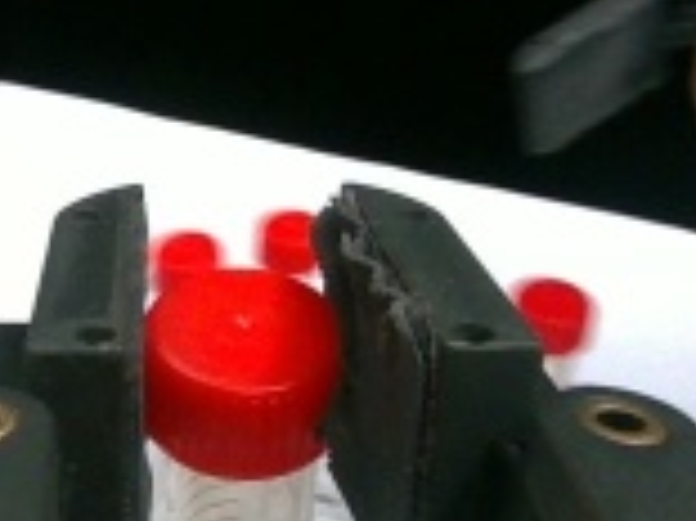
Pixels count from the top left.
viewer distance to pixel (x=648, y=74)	252 mm
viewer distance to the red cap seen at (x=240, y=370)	86 mm
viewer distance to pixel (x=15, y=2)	1314 mm
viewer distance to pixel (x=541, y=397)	73 mm
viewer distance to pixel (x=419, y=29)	1044 mm
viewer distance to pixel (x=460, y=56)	1040 mm
